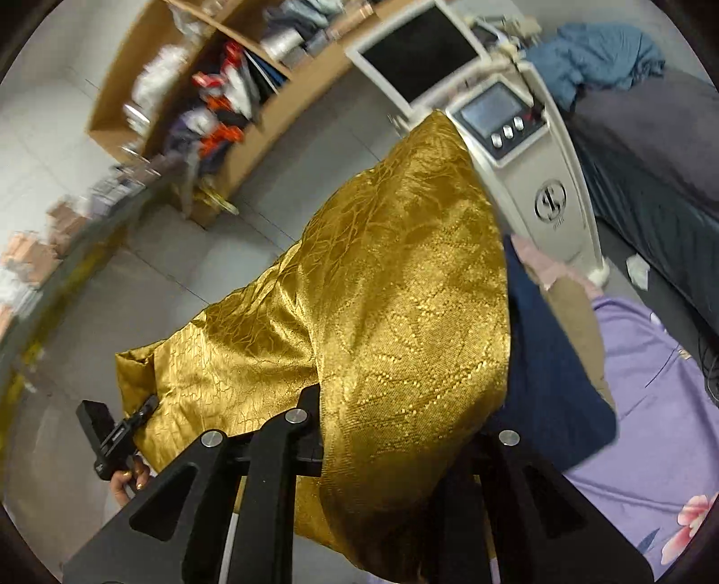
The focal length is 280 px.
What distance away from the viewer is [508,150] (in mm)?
560

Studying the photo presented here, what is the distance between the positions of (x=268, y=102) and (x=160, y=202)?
2.392 ft

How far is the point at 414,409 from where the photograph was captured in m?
0.062

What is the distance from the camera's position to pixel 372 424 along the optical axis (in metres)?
0.063

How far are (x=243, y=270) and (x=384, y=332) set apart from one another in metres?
1.261

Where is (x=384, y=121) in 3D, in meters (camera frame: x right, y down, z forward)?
(0.112, -0.740, 1.023)

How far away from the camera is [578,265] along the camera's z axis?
784 mm

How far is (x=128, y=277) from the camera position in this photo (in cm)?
77.3

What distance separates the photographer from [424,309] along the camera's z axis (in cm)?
7.0

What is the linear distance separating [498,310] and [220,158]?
1188mm

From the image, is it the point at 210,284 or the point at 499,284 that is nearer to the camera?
the point at 499,284

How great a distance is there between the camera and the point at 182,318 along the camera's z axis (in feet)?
2.878

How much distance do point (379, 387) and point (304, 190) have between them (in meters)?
1.285

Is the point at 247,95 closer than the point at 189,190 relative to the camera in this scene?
Yes

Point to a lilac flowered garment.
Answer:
(652, 404)

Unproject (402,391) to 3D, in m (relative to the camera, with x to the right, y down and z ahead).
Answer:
(0.011, 0.024, 0.064)

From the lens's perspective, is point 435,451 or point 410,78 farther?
point 410,78

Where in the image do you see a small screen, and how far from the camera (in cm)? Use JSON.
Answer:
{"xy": [492, 112], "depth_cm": 55.2}

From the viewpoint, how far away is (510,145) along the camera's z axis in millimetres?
554
